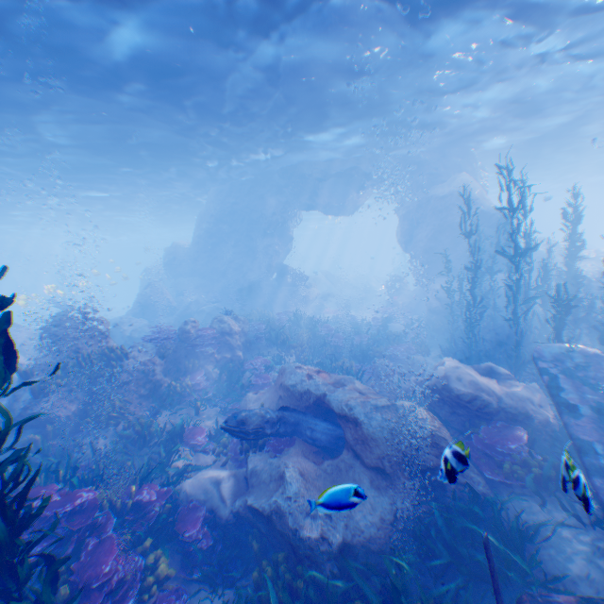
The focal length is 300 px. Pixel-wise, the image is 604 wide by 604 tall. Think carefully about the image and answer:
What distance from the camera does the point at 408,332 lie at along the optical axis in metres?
19.6

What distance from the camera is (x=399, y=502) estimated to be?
6.60m

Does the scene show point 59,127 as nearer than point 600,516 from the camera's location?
No

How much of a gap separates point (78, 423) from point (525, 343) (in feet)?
59.9

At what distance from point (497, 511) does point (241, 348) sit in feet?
36.6

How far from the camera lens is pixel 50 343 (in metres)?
11.0

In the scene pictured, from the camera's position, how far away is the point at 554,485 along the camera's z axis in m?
6.45

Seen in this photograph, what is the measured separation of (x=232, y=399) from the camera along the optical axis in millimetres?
12141

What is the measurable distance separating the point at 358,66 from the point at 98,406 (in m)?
15.7

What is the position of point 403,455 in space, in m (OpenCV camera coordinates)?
(2.30, 3.48, 6.84)

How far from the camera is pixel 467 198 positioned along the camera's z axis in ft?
40.3

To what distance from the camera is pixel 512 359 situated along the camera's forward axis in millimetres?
11422

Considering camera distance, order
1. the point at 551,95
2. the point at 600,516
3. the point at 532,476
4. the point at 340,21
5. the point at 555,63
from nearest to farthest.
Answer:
the point at 600,516 < the point at 532,476 < the point at 340,21 < the point at 555,63 < the point at 551,95

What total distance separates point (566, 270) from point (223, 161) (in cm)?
2091

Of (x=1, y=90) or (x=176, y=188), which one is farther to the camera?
(x=176, y=188)

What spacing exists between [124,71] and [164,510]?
546 inches

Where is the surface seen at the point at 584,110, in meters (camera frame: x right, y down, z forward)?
(16.70, -11.29, 17.84)

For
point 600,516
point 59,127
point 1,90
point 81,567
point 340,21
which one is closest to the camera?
point 81,567

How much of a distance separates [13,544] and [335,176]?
2365 cm

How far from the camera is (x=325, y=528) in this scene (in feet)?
19.7

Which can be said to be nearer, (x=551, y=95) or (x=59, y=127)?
(x=59, y=127)

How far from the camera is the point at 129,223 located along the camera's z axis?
4162cm

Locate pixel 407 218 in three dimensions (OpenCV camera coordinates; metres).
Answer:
(8.55, -6.79, 24.55)
